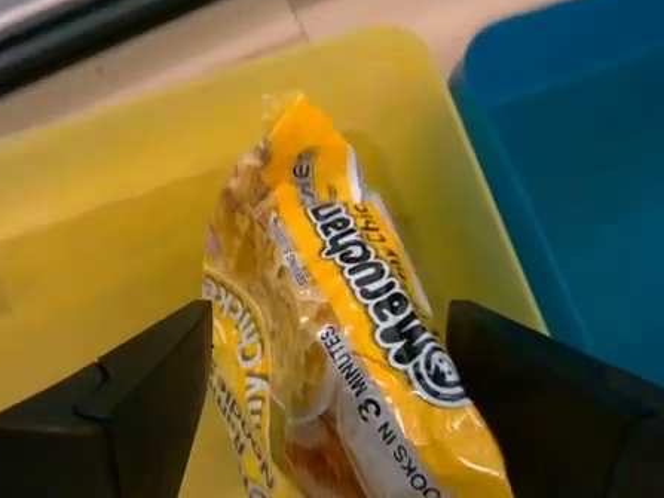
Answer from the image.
<question>If the two vertical halves of the frame changed places, would the part of the yellow bin seen at [3, 259] be found to the right of the centre line?</question>
<answer>yes</answer>
<question>If air were blown at the yellow bin seen at [3, 259] from the photo's middle outward, which way would the yellow bin seen at [3, 259] be pushed, right or left?</question>
<answer>left</answer>
